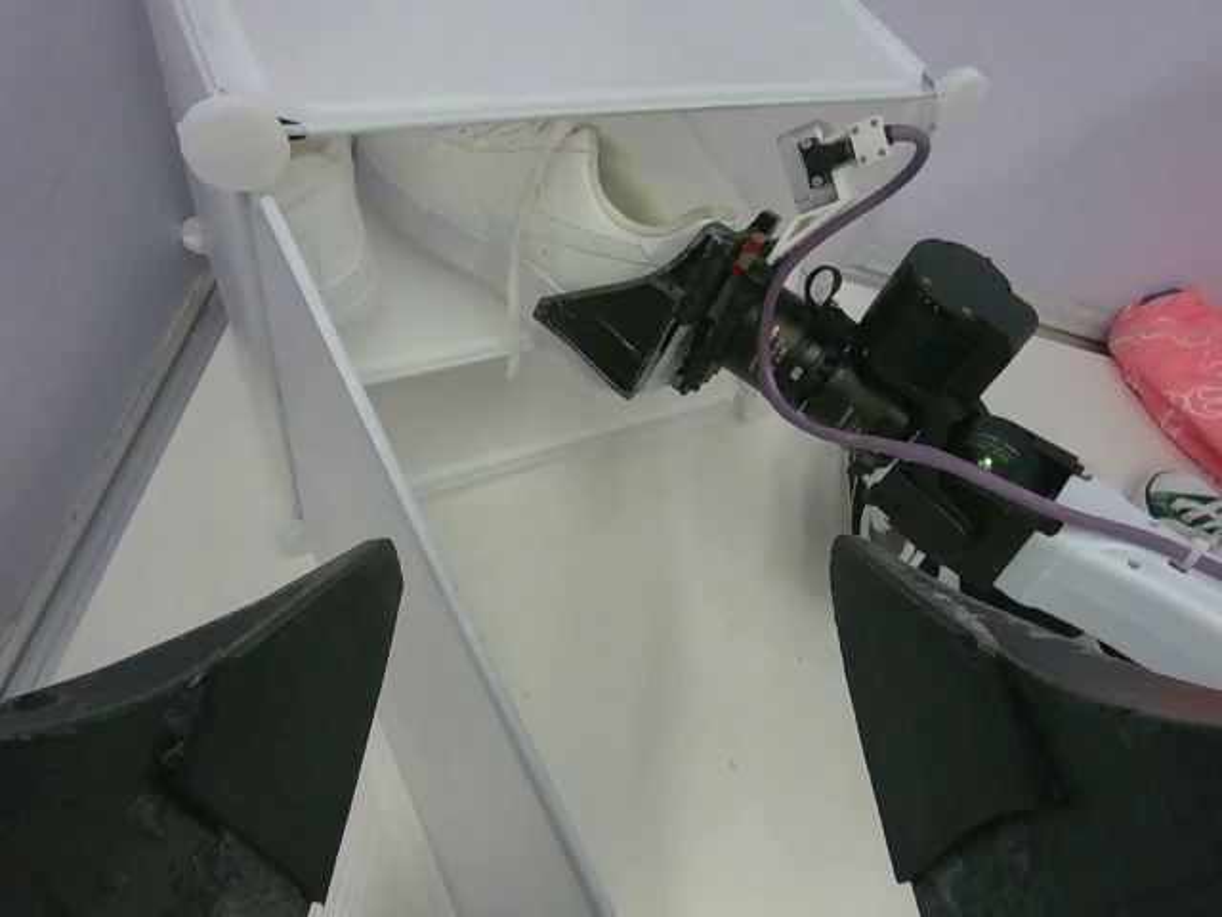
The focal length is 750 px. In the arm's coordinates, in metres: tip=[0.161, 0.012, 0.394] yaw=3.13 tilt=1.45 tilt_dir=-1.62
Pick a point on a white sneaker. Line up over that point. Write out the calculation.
White sneaker: at (541, 209)
Where the gripper would land: (448, 804)
Error right in the picture ≈ -0.001 m
Error up in the picture ≈ 0.261 m
Picture right, in the arm's axes = (cos(yaw), sin(yaw)) = (cos(3.13), sin(3.13)) = (-1.000, 0.012)
Picture up, in the arm's axes = (-sin(yaw), cos(yaw)) = (-0.012, -1.000)
Move = error right * picture right + error up * picture up = -0.001 * (-1.000, 0.012) + 0.261 * (-0.012, -1.000) = (-0.002, -0.261) m
Goal = tip + move = (0.161, 0.012) + (-0.002, -0.261) = (0.159, -0.249) m
Distance to move = sqrt((-0.002)^2 + (-0.261)^2) = 0.261 m
Lined up to begin with (within 0.02 m)? 0.261 >= 0.02, so no
